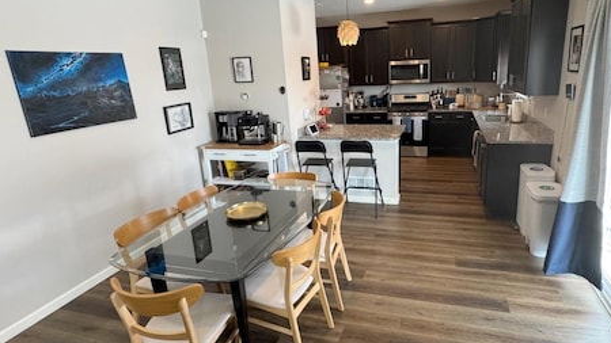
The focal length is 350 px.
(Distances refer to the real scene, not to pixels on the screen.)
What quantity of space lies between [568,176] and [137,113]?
3.70 m

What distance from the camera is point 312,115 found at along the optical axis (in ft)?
16.1

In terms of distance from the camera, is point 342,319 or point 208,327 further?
point 342,319

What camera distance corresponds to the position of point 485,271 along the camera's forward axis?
267cm

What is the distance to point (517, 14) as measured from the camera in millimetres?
3550

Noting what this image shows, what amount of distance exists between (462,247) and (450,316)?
3.26ft

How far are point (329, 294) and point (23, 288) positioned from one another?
7.09 ft

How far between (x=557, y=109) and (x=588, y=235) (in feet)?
4.94

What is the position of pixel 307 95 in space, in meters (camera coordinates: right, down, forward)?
(0.06, -1.03, 4.69)

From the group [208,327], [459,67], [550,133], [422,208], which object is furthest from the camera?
[459,67]

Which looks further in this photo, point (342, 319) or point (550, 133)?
point (550, 133)

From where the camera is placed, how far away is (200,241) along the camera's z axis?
223cm

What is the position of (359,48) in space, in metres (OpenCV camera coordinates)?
(1.08, -2.41, 6.60)

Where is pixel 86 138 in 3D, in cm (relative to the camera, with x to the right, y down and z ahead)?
(-175, -27, 305)

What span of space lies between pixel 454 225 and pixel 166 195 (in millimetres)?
3091

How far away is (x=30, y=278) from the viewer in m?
2.76

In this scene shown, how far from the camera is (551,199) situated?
2.64 m

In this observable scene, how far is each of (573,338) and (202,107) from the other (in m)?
4.17

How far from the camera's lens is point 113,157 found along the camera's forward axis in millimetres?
3289

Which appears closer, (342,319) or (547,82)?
(342,319)

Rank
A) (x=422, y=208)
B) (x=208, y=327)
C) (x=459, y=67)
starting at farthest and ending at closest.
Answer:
(x=459, y=67), (x=422, y=208), (x=208, y=327)

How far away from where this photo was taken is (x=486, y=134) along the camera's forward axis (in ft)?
12.1

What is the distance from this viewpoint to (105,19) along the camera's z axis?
3156 mm
